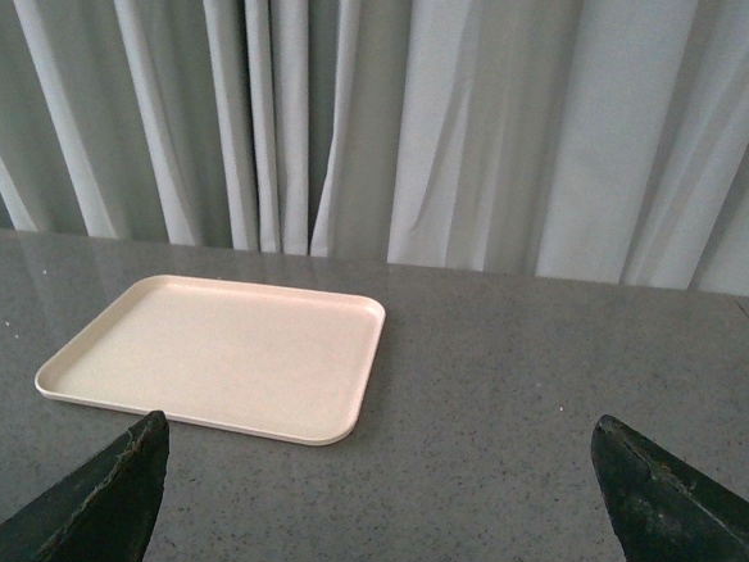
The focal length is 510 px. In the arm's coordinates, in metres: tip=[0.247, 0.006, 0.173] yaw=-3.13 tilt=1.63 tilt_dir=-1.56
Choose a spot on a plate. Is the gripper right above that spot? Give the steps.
Plate: at (223, 353)
Going straight down, the gripper lands: below the picture
Offset right in the picture ≈ -0.132 m
Offset up in the picture ≈ 0.372 m
Picture right, in the arm's axes = (cos(yaw), sin(yaw)) = (cos(-3.13), sin(-3.13)) = (-1.000, -0.012)
Picture up, in the arm's axes = (-sin(yaw), cos(yaw)) = (0.012, -1.000)
Move = offset right × picture right + offset up × picture up = -0.132 × (-1.000, -0.012) + 0.372 × (0.012, -1.000) = (0.136, -0.370) m
New position = tip + move = (0.247, 0.006) + (0.136, -0.370) = (0.383, -0.364) m
Length of the move = √(0.136² + (-0.370)²) = 0.394 m
Lined up (within 0.02 m)? 0.394 ≥ 0.02, so no
